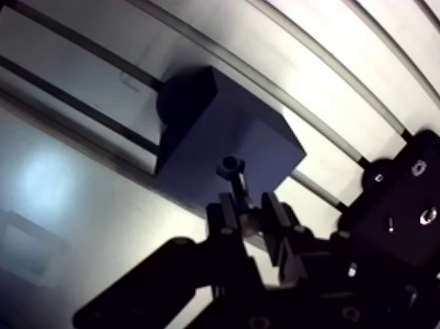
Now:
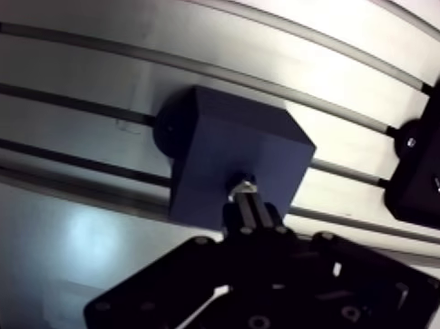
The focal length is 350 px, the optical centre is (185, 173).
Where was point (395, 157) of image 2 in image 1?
[359, 186]
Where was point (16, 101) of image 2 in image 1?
[31, 24]
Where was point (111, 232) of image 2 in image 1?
[79, 176]
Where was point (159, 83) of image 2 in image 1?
[176, 53]
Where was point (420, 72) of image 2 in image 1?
[406, 119]
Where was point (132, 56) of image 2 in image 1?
[157, 18]
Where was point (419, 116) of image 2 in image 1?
[392, 157]
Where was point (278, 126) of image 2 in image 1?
[273, 122]
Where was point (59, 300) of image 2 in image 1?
[4, 233]
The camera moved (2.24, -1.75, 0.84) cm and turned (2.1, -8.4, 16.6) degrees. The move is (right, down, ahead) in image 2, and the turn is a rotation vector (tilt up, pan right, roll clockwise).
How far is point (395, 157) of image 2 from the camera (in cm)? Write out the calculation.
Same point in image 1: (359, 186)
Lens distortion: too large to triangulate
Depth by eye ≈ 28.1 cm
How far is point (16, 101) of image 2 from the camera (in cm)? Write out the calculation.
Same point in image 1: (31, 24)
Lens distortion: too large to triangulate
Depth by eye ≈ 25.5 cm
